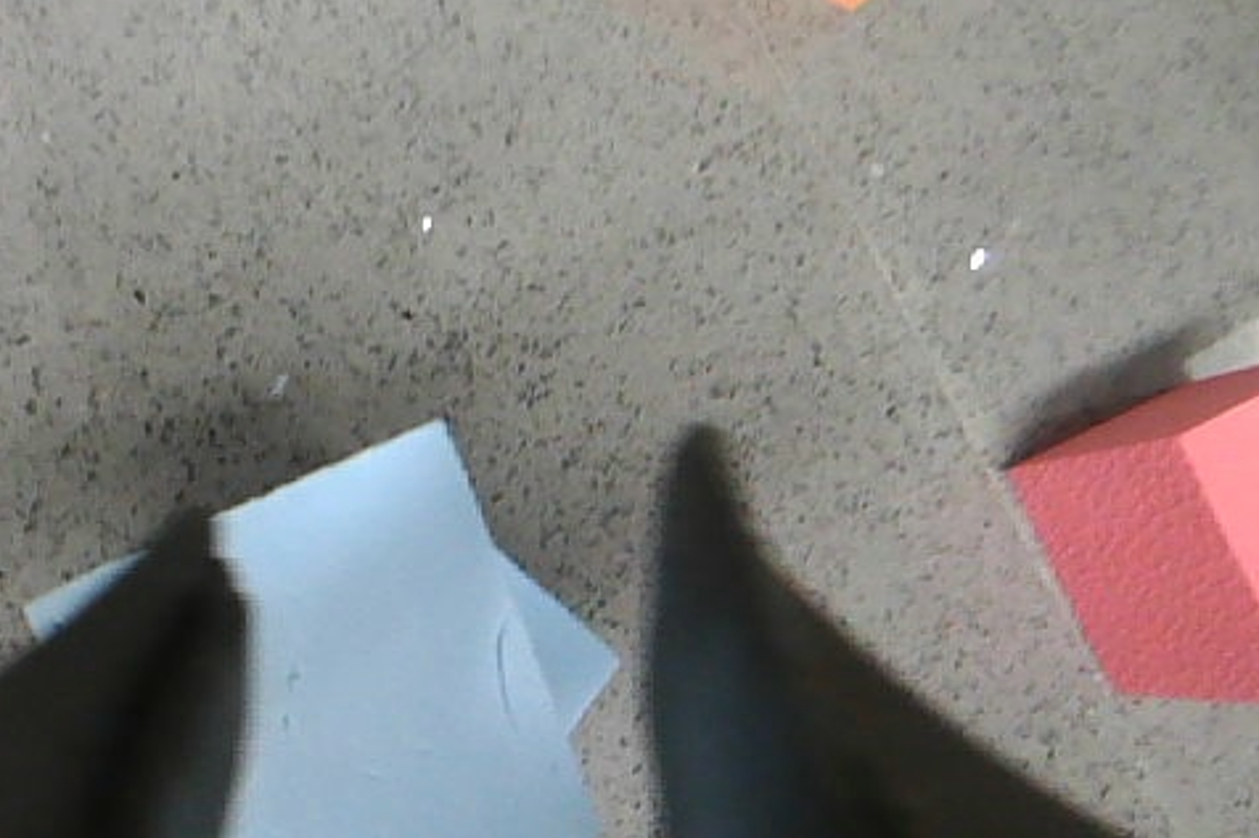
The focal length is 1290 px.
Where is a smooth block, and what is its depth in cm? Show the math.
Position in the image: (1178, 514)
Opposite edges: (1166, 395), (1166, 693)
Apparent span = 693 − 395 = 298 px
Actual span ≈ 6.9 cm
Depth = focal length × actual span ÷ apparent span = 1290 × 6.9 ÷ 298 = 29.9 cm
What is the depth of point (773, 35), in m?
0.345
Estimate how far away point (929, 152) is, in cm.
34.7
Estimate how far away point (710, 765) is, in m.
0.102
